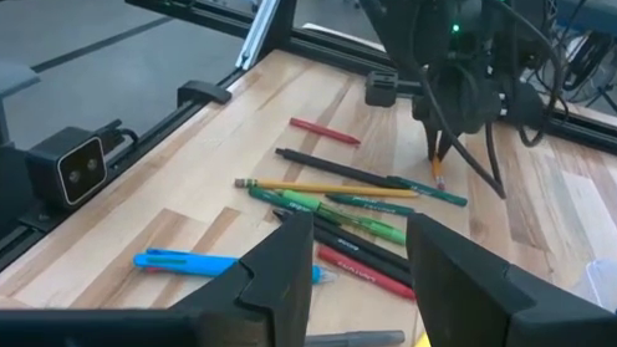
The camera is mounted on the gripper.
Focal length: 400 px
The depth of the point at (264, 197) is 37.3 centimeters.
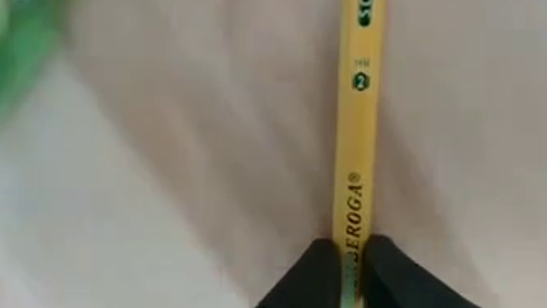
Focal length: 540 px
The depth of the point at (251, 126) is 9.2 centimeters.
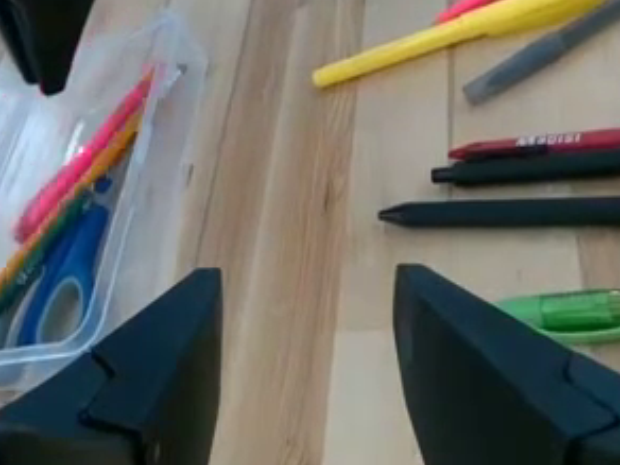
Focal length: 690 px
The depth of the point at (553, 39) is 27.8 centimeters.
